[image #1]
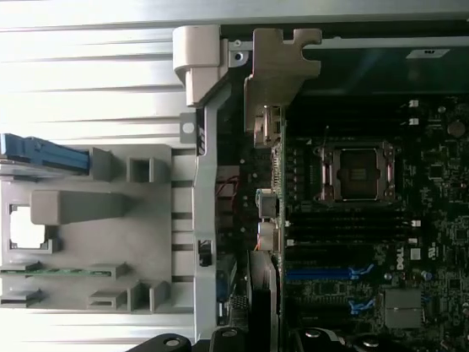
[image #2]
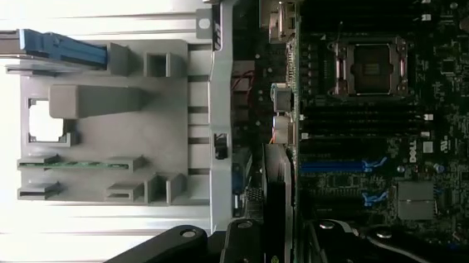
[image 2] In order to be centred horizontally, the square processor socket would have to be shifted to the left.
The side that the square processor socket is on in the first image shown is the right.
